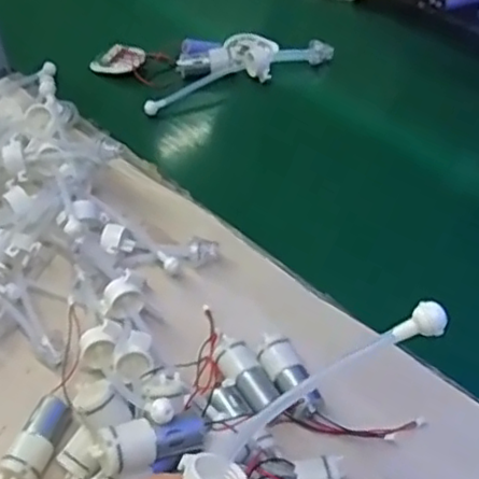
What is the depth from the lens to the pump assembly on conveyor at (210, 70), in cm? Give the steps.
Opposite edges: (90, 69), (332, 47)
Real span across the view ~ 26.0 cm
Apparent span = sqrt((332 - 90)**2 + (69 - 47)**2) = 243 px
Focal length ~ 710 px
Distance = focal length * real span / apparent span = 710 * 26.0 / 243 = 76.0 cm
